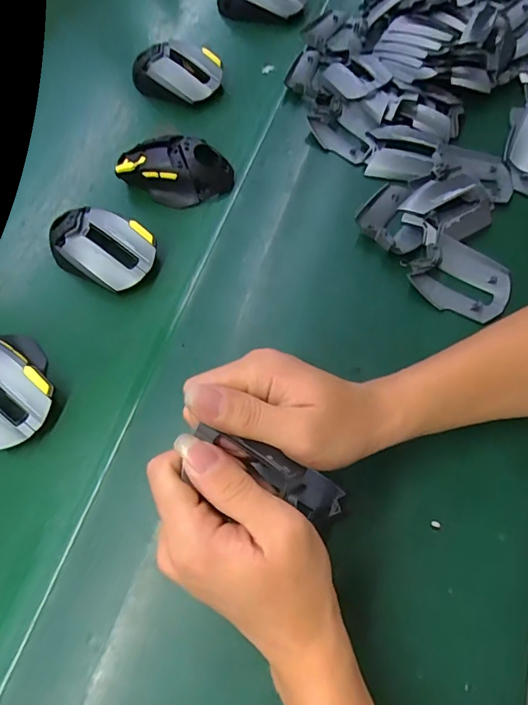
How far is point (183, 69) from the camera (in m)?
0.514
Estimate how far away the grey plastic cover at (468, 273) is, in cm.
39.5
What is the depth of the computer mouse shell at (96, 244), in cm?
42.6
